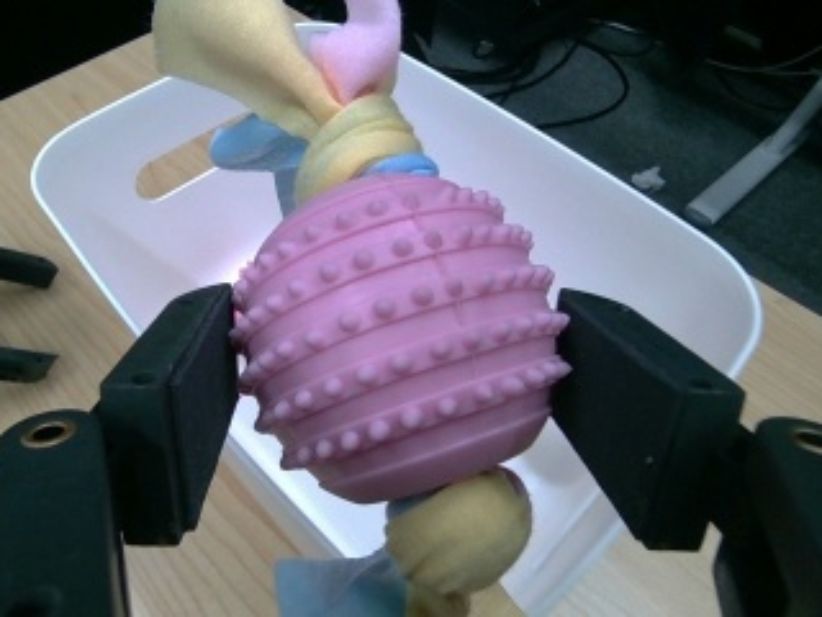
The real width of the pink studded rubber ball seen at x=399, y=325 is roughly 5.3 cm.
